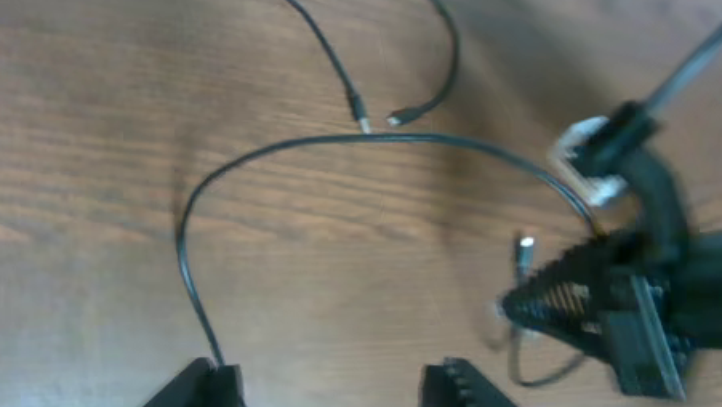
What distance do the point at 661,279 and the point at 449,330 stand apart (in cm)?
20.2

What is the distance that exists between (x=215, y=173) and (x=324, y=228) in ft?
0.300

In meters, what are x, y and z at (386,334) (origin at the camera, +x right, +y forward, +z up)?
(0.019, 0.406, -0.101)

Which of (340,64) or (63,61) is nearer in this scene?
(63,61)

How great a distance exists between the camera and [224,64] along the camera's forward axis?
0.388 metres

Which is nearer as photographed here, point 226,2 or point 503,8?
point 226,2

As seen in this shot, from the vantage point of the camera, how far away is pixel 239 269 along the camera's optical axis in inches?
14.42

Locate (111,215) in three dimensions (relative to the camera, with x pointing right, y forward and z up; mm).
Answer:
(-167, 337, -8)

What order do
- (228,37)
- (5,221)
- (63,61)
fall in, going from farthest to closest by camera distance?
(228,37), (63,61), (5,221)

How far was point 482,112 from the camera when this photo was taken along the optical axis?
484 mm

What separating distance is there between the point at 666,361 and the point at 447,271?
207 mm

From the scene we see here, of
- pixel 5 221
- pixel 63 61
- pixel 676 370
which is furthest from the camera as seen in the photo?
pixel 63 61

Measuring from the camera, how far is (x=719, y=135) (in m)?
0.626

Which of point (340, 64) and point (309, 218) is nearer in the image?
point (309, 218)

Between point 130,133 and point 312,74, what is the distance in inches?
5.86

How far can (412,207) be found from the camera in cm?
43.5

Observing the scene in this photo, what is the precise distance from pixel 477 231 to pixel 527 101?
0.476 ft

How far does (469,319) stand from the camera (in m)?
0.440

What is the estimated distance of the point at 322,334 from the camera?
384 mm

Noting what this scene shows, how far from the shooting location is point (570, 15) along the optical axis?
558 mm

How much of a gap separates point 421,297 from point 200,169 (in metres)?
0.200

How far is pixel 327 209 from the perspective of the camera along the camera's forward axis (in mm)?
403

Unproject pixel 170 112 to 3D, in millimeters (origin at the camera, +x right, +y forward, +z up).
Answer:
(-137, 365, 65)
